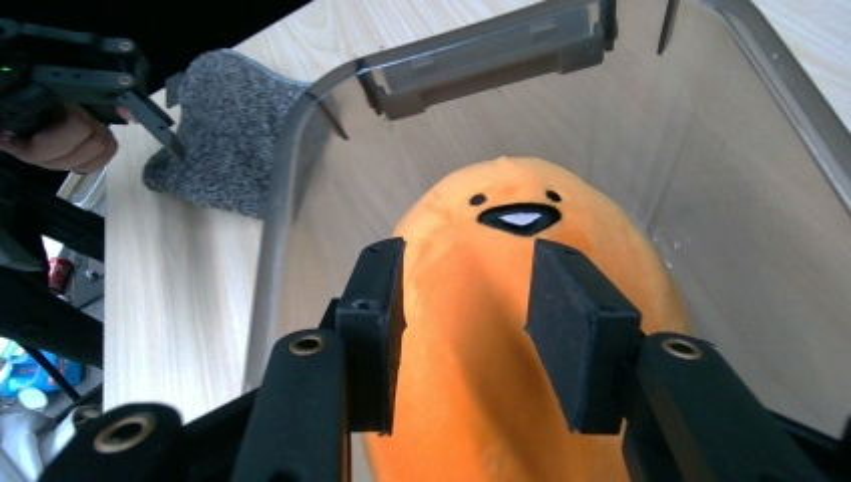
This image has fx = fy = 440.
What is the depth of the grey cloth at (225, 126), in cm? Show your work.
Physical span ≈ 12.9 cm
Endpoints: (198, 206), (249, 59)
Span in pixels = √((249 - 198)² + (206 - 59)²) = 156 px
Depth = focal length · physical span / span in pixels = 440 · 12.9 / 156 = 36.4 cm
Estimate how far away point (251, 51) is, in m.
0.432
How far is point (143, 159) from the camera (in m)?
0.406
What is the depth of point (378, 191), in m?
0.308
